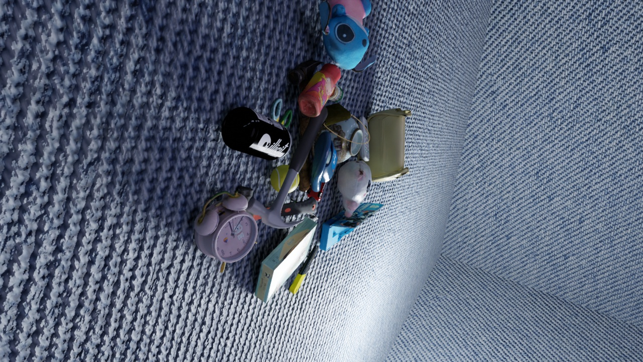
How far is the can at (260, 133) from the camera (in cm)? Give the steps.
Edges: (224, 118), (289, 150)
Actual size across the line of sight ≈ 13.9 cm
Size in the image = √((289 − 224)² + (150 − 118)²) = 72 px
Focal length ≈ 460 px
Depth = focal length × actual size ÷ size in the image = 460 × 13.9 ÷ 72 = 88.8 cm
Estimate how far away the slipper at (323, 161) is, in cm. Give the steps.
Edges: (326, 130), (318, 192)
Actual size across the line of sight ≈ 15.2 cm
Size in the image = √((326 − 318)² + (192 − 130)²) = 63 px
Depth = focal length × actual size ÷ size in the image = 460 × 15.2 ÷ 63 = 111.0 cm
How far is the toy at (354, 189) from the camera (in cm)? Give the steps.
Edges: (350, 160), (350, 216)
Actual size across the line of sight ≈ 16.9 cm
Size in the image = 216 − 160 = 56 px
Depth = focal length × actual size ÷ size in the image = 460 × 16.9 ÷ 56 = 138.8 cm
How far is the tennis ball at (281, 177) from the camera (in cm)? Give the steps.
Edges: (270, 178), (299, 178)
Actual size across the line of sight ≈ 6.7 cm
Size in the image = 299 − 270 = 29 px
Depth = focal length × actual size ÷ size in the image = 460 × 6.7 ÷ 29 = 106.3 cm
